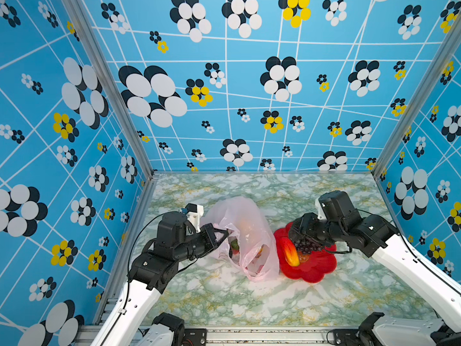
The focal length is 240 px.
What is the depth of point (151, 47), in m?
0.82
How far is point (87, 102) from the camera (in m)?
0.80
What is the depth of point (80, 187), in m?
0.78
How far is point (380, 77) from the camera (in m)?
0.91
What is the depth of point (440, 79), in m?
0.85
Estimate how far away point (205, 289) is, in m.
0.86
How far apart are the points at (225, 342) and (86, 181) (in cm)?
71.1
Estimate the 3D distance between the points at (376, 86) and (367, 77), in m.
0.06
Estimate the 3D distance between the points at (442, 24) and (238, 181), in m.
0.94
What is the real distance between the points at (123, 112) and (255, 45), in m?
0.59
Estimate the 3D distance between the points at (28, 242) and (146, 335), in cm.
37.8
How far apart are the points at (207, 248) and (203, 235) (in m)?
0.04
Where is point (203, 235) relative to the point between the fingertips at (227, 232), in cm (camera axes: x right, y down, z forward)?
-5.5, -0.8, -8.7
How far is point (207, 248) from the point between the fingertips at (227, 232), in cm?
10.4
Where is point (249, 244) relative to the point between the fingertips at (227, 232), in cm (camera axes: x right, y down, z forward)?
6.8, 5.6, 10.5
